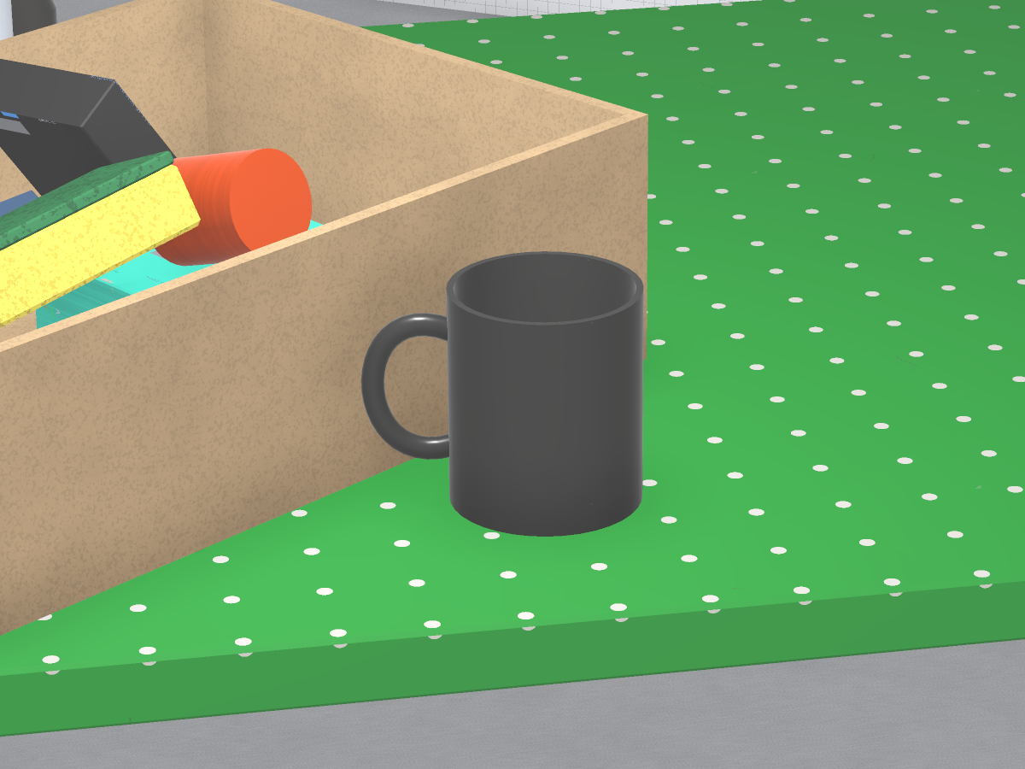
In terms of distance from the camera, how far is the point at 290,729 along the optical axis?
11.375 ft

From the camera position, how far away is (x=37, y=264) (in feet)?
5.409

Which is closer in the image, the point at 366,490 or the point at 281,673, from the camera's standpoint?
the point at 281,673

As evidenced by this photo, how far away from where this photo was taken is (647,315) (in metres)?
1.859

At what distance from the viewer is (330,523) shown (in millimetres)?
1649

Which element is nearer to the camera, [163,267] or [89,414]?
[89,414]

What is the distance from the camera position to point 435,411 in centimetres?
171.2

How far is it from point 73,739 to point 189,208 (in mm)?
1823

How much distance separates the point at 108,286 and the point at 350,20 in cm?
361.8

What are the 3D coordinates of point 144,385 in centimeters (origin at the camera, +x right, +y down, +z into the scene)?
(-14.9, 0.1, 157.7)

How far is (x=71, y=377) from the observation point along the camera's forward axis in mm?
1546

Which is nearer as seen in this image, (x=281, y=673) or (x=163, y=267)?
(x=281, y=673)

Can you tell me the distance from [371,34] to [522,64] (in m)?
0.339

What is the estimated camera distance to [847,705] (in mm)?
3500

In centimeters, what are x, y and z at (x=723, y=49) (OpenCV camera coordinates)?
(12.0, -19.1, 222.4)

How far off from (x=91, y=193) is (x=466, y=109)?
0.780 ft

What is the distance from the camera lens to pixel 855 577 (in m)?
1.598
